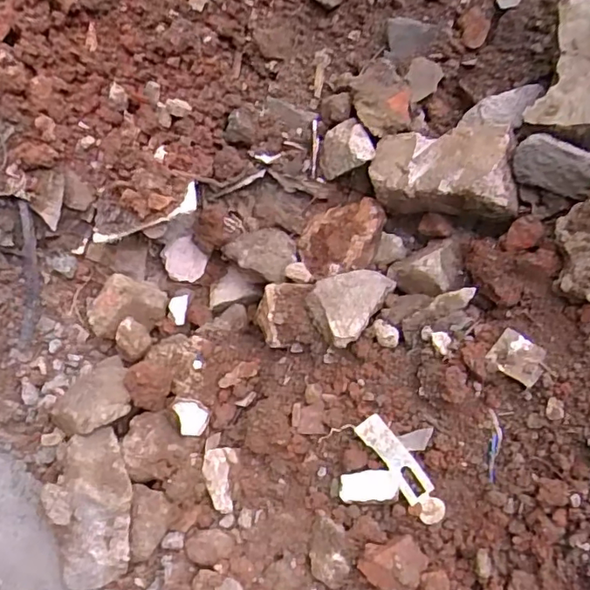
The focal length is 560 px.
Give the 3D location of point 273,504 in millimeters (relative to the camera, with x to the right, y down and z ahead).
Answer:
(-31, 304, 802)

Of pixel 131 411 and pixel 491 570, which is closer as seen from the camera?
pixel 491 570

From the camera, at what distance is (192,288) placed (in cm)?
102.8

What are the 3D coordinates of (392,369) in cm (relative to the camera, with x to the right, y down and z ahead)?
(13.6, 10.4, 77.1)

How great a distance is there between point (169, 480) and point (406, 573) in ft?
1.197

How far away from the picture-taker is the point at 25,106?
0.970 meters

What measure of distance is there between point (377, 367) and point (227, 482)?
0.921ft

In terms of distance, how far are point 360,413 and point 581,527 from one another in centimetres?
29.9

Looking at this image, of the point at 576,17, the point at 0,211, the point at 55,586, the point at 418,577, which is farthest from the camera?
the point at 0,211

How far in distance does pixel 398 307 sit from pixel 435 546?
0.328 metres

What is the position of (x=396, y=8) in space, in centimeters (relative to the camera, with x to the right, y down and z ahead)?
(16.2, -45.3, 90.3)

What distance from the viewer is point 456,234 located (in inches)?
32.82

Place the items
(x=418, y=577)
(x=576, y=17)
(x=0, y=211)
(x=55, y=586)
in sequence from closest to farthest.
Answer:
(x=418, y=577) < (x=576, y=17) < (x=55, y=586) < (x=0, y=211)

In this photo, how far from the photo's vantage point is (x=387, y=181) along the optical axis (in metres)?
0.829

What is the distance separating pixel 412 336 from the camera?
2.542 feet

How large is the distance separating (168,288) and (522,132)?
642 millimetres

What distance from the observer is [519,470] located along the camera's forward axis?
0.688 meters

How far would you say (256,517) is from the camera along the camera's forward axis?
2.653 feet

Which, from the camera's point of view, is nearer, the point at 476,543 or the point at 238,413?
the point at 476,543

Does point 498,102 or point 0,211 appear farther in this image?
point 0,211

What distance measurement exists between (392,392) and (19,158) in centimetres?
71.2

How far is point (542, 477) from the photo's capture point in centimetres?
67.2

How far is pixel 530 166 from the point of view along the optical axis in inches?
28.83
